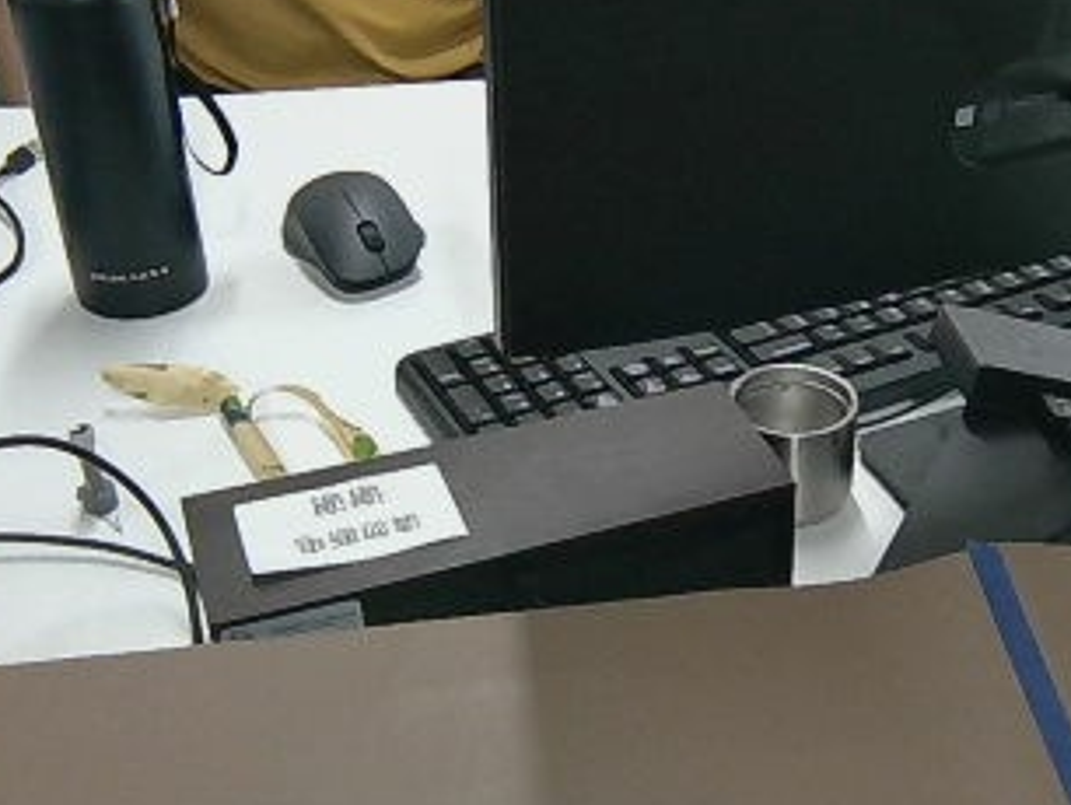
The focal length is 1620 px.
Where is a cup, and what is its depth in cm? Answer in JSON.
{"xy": [799, 407], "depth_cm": 72.2}
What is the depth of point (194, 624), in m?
0.652
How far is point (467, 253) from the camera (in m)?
0.926
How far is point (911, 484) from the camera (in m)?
0.733
